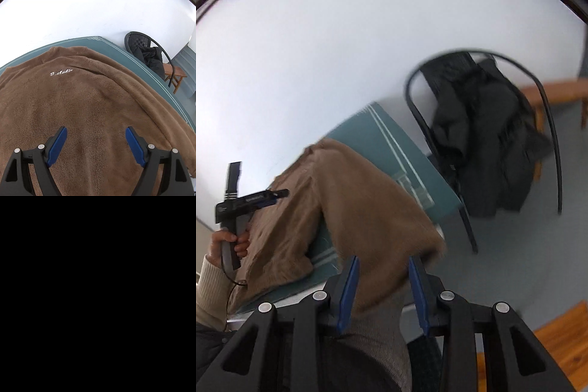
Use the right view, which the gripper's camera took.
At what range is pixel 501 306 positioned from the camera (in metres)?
0.061

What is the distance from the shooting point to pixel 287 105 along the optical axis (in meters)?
0.649

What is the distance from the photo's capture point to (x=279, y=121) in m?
0.688

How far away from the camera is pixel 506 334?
46 mm

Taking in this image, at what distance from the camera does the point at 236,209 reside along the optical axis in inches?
7.91

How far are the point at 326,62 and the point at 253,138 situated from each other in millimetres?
503

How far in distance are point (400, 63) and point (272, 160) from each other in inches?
30.20

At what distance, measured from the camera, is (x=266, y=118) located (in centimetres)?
65.6

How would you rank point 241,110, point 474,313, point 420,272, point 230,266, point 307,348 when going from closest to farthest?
point 307,348 → point 474,313 → point 420,272 → point 230,266 → point 241,110

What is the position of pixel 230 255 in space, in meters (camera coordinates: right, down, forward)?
(-0.235, 0.083, 0.187)

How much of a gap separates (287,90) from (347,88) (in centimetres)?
25.6

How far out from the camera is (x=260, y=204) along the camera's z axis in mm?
232

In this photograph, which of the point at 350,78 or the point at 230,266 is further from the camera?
the point at 350,78

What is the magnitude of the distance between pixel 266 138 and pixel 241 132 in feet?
0.502

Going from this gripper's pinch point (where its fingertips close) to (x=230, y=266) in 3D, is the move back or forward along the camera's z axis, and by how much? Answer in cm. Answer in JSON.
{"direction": "forward", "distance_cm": 5.6}

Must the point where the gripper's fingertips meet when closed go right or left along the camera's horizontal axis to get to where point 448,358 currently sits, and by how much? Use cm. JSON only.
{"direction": "right", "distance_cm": 2.6}

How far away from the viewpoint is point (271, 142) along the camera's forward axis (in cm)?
74.6

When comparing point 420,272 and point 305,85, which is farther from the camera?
point 305,85

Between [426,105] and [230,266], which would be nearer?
[230,266]

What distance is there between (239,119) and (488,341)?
40.37 inches

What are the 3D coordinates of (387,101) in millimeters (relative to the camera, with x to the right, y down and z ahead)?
(-14, -410, 738)

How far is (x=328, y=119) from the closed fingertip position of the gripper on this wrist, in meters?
0.783

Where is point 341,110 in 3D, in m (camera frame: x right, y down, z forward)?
(-0.212, -0.376, 0.735)

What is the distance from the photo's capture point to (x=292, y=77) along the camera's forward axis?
0.565 m

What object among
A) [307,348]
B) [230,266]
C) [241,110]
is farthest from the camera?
[241,110]

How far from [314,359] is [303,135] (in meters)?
0.893

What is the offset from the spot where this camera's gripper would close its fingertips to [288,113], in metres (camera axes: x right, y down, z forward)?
(-0.441, -0.418, 0.548)
